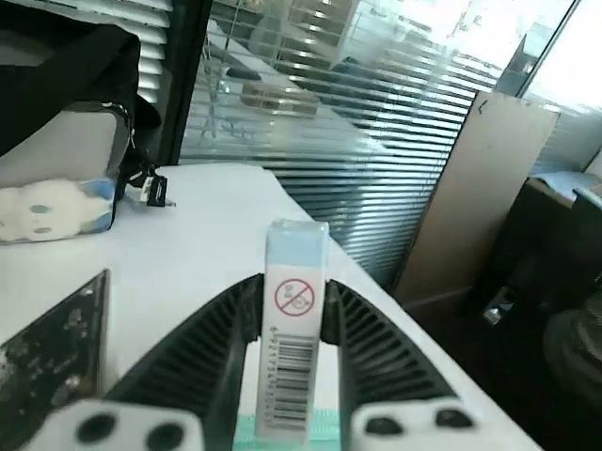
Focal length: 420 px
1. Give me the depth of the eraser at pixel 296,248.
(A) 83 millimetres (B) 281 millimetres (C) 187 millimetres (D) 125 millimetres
D
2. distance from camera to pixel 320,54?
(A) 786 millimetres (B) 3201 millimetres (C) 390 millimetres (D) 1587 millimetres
A
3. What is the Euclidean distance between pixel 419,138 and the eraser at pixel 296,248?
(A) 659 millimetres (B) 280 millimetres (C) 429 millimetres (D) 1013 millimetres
D
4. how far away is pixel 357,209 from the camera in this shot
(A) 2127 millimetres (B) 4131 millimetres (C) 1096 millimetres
C
